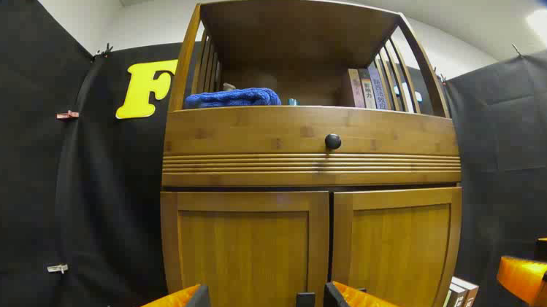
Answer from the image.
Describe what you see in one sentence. A wooden cabinet with a drawer, two doors and an open shelf holding a blue cloth and some books stands in front of dark curtains, with a yellow letter F on the left.
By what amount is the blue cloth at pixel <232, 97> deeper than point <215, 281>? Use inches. 4.8
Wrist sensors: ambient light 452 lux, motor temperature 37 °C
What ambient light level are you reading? The ambient light reading is 452 lux.
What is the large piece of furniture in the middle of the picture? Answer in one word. Cabinet
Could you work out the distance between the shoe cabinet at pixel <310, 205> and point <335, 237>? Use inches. 2.9
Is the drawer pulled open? No, the drawer is closed.
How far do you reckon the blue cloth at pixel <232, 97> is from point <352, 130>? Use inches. 9.3
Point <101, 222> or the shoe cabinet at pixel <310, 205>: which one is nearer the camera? shoe cabinet at pixel <310, 205>
